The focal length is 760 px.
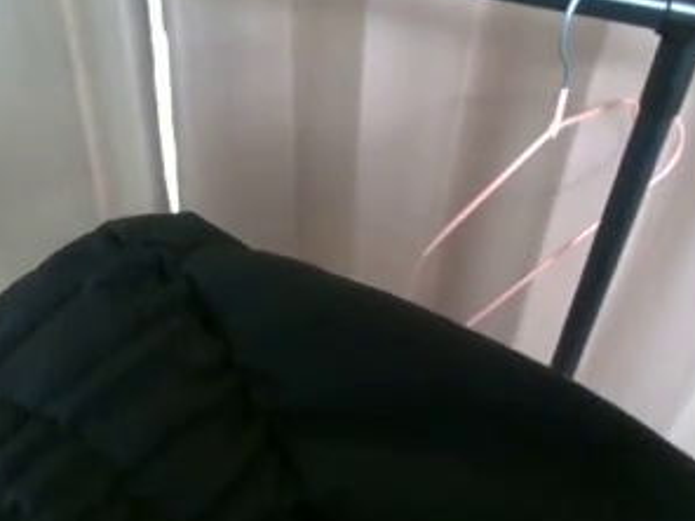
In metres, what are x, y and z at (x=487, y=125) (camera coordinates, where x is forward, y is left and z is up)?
(0.718, -0.135, 0.128)

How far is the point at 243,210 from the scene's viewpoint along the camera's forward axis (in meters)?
0.852

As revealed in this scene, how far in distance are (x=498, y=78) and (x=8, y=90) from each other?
1.566ft

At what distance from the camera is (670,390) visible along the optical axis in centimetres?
90.0

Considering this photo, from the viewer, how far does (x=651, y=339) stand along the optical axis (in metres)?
0.852

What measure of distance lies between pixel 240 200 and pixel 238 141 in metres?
0.078

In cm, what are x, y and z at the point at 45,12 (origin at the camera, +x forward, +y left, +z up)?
(71.5, 26.7, 22.2)

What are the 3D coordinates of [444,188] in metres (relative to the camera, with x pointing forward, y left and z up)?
(0.781, -0.103, 0.074)

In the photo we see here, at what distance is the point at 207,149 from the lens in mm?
805

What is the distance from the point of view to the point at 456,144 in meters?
0.741

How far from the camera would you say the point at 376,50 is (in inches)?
27.25

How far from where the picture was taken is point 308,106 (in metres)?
0.747

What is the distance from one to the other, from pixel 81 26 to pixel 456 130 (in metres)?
0.357

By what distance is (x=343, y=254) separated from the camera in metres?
0.862

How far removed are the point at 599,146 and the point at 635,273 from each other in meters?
0.175

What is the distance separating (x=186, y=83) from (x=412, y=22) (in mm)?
230

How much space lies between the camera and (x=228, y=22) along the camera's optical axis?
70.0cm

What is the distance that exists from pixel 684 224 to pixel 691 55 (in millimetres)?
378
